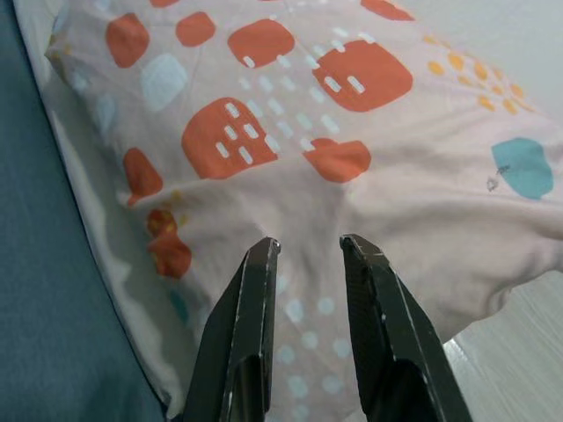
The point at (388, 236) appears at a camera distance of 228 mm.
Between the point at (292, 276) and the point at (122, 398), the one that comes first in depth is the point at (292, 276).
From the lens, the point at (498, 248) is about 243 mm away.
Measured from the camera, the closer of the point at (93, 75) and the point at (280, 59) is the point at (280, 59).
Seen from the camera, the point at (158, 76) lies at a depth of 311 mm.
